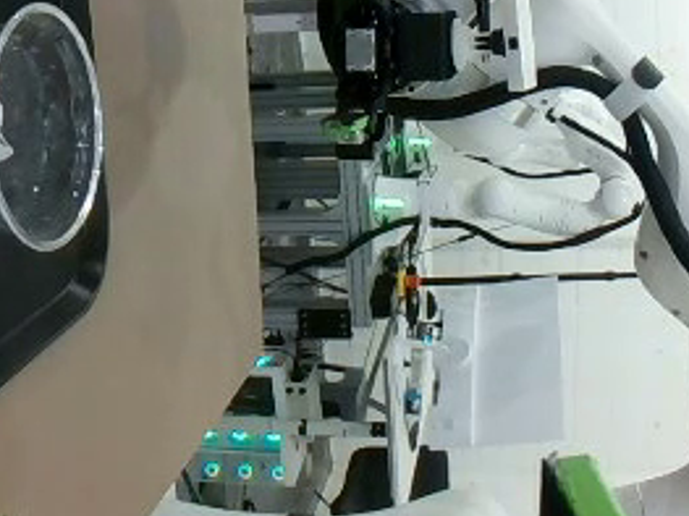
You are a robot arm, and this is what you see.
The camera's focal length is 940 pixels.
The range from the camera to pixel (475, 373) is 2.62 m.
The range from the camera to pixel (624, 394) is 3.86 m.
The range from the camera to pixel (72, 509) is 0.59 m.
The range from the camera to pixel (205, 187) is 0.84 m.
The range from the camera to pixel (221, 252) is 0.89 m.
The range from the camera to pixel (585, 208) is 2.57 m.
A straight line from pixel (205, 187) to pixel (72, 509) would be 0.34 m long.
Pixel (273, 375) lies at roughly 2.80 m from the camera.
